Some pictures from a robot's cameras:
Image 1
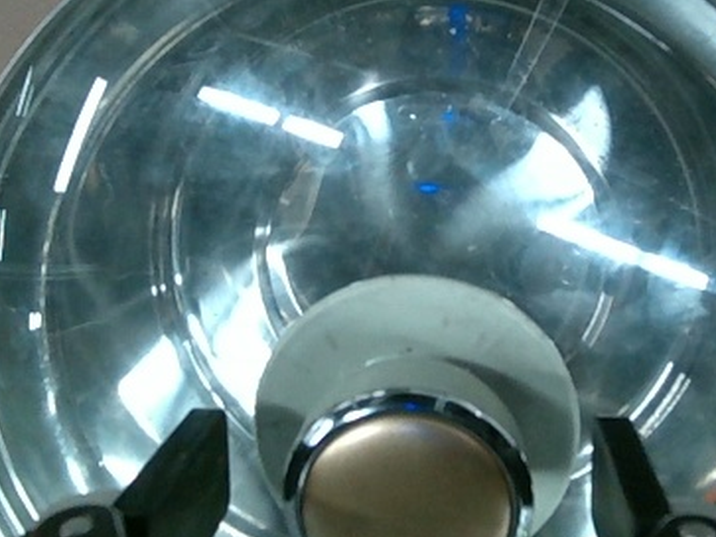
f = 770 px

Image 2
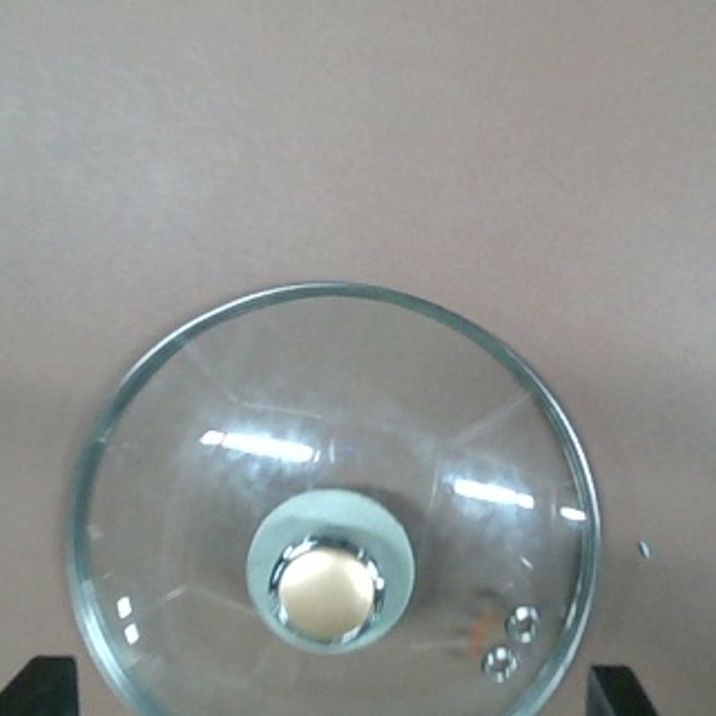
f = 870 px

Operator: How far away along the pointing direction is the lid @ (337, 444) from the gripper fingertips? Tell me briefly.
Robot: Close to 0.230 meters.
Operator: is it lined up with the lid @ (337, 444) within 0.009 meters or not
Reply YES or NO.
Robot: NO
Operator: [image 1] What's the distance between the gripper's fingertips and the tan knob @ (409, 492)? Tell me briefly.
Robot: I estimate 0.038 meters.
